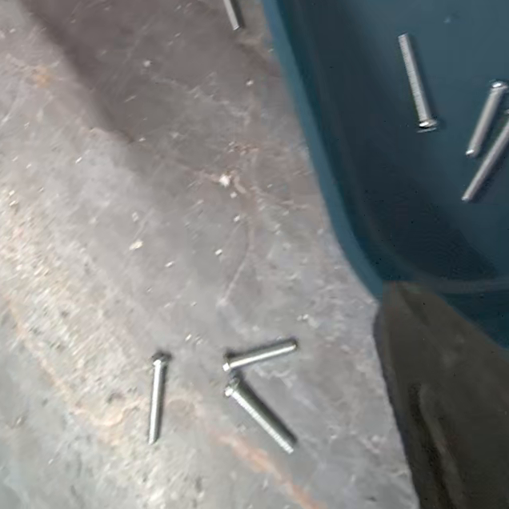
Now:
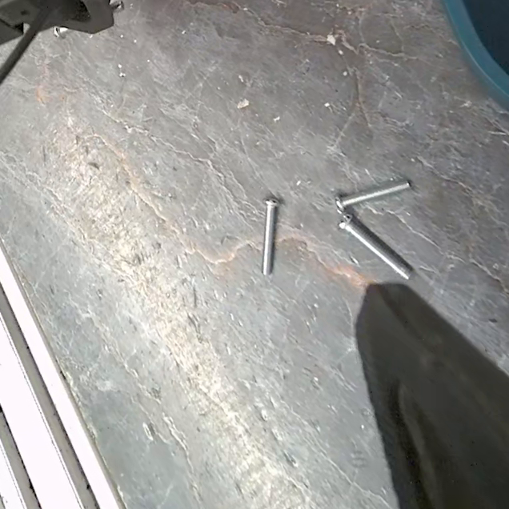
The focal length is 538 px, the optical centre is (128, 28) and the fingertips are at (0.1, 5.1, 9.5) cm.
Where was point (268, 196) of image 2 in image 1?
[157, 351]
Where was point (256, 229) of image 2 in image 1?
[145, 388]
